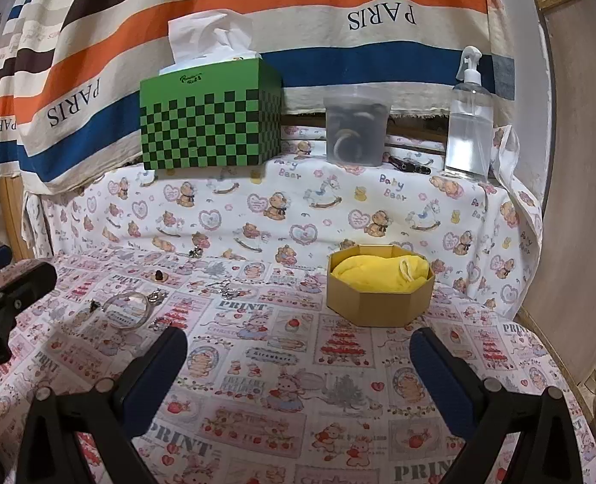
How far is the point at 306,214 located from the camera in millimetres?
329

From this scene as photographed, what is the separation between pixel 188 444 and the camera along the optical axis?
12.4 centimetres

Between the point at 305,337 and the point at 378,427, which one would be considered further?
the point at 305,337

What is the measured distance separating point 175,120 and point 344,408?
1.146 feet

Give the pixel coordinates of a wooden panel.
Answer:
(593, 177)

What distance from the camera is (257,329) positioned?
23.7 centimetres

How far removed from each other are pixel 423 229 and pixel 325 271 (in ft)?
0.460

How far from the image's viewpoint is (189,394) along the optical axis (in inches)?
6.36

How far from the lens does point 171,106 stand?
269mm

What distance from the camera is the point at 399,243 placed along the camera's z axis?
1.070 feet

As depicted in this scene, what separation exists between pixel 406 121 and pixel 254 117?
0.312 metres

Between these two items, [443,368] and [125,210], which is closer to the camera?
[443,368]

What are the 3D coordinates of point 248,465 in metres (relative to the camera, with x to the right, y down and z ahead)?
(-0.031, 0.138, 0.117)

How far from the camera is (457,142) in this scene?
308 millimetres

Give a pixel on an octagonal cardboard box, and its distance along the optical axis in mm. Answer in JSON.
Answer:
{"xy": [380, 300], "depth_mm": 230}

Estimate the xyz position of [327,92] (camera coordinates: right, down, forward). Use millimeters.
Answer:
(37, -189, 292)

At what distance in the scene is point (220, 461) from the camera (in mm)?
117

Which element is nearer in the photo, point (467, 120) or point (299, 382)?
point (299, 382)

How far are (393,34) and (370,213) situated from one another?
0.265 metres
